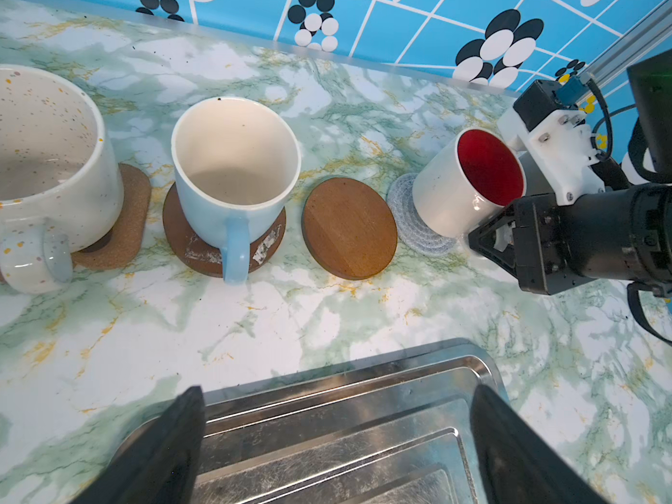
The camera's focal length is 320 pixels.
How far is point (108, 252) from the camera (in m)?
0.260
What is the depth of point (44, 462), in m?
0.205
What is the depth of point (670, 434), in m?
0.410
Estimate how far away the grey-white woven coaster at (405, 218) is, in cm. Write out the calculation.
True size ≈ 9.9 cm
Edge pixels: (393, 182), (438, 256)
Apparent size = √((438 - 393)² + (256 - 182)²) = 87 px
Distance = focal length × true size / apparent size = 320 × 9.9 / 87 = 36.4 cm
